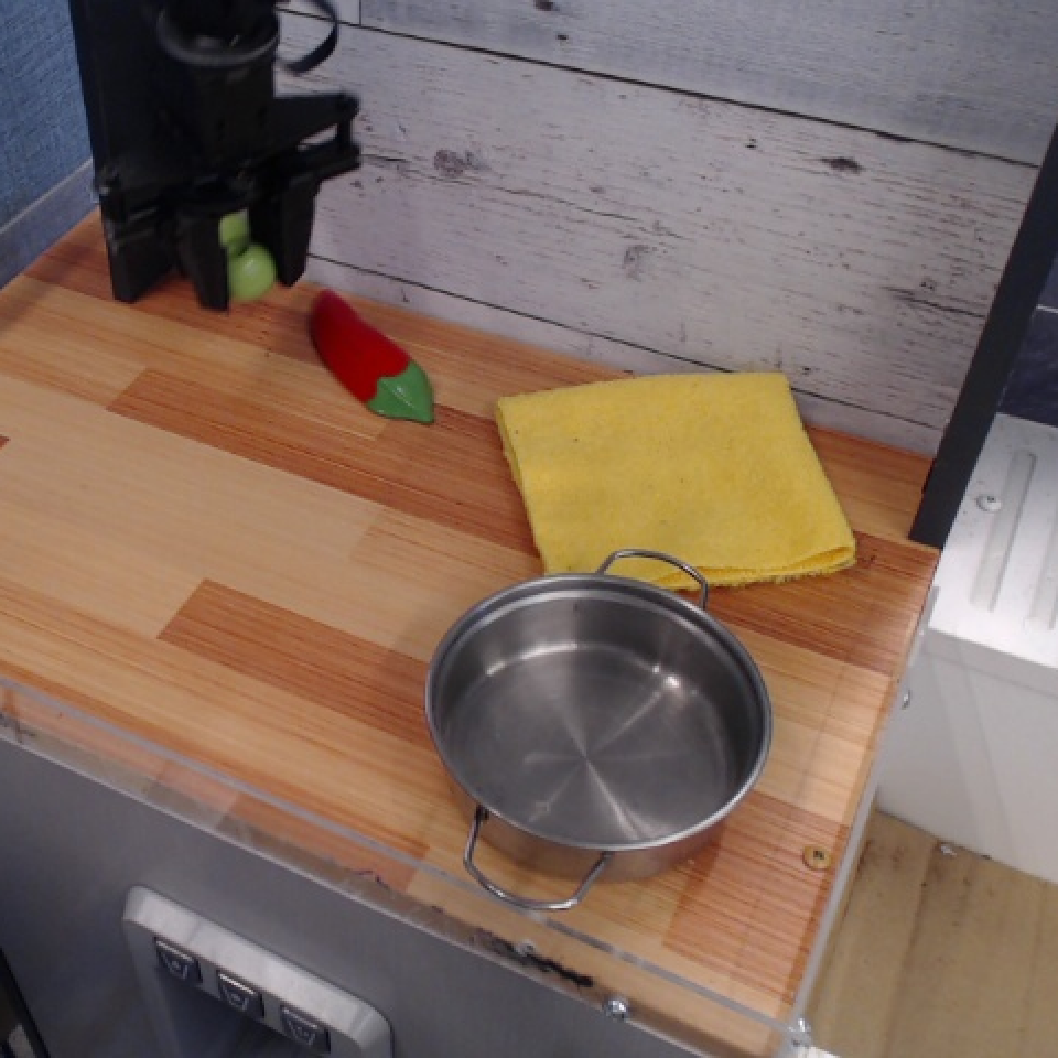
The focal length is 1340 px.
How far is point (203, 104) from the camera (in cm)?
45.3
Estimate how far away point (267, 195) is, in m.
0.503
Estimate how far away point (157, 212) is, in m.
0.485
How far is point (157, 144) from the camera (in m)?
0.480
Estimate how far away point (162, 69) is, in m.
0.477
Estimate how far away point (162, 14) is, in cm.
45.3
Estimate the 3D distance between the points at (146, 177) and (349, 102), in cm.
8.3
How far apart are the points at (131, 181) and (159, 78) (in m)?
0.045
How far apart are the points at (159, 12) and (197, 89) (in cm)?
3.1
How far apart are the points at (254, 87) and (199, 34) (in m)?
0.027
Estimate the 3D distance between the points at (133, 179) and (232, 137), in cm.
3.8
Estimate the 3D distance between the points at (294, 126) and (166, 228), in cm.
5.9
